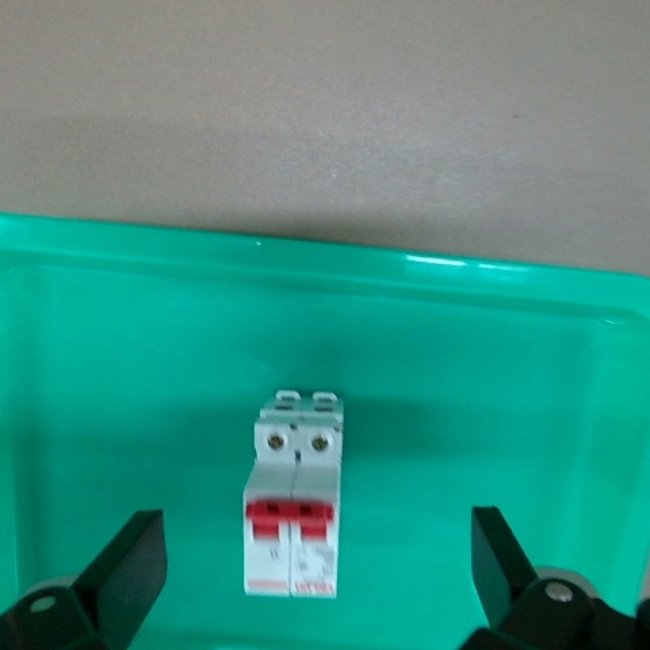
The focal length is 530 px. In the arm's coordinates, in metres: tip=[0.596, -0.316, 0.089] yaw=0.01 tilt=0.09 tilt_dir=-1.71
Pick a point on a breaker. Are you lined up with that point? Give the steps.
Breaker: pixel (293, 484)
Where the gripper would land: (326, 450)
Gap right in the image ~ -0.012 m
Gap up in the image ~ -0.006 m
Image right, in the arm's axes = (cos(yaw), sin(yaw)) = (cos(0.01), sin(0.01)) = (1.000, 0.010)
Image up, in the arm's axes = (-sin(yaw), cos(yaw)) = (-0.010, 1.000)
Move = gap right * image right + gap up * image up = -0.012 * (1.000, 0.010) + (-0.006) * (-0.010, 1.000) = (-0.012, -0.006) m
New position = tip + move = (0.596, -0.316) + (-0.012, -0.006) = (0.584, -0.322) m
Length of the move = sqrt((-0.012)**2 + (-0.006)**2) = 0.013 m
Lined up (within 0.02 m)? 0.013 < 0.02, so yes
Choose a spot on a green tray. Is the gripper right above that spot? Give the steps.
Green tray: pixel (100, 362)
Where the gripper would land: (326, 450)
Gap right in the image ~ -0.110 m
Gap up in the image ~ 0.026 m
Image right, in the arm's axes = (cos(yaw), sin(yaw)) = (cos(0.01), sin(0.01)) = (1.000, 0.010)
Image up, in the arm's axes = (-sin(yaw), cos(yaw)) = (-0.010, 1.000)
Move = gap right * image right + gap up * image up = -0.110 * (1.000, 0.010) + 0.026 * (-0.010, 1.000) = (-0.110, 0.025) m
New position = tip + move = (0.596, -0.316) + (-0.110, 0.025) = (0.486, -0.291) m
Length of the move = sqrt((-0.110)**2 + 0.025**2) = 0.113 m
Lined up (within 0.02 m)? 0.113 >= 0.02, so no
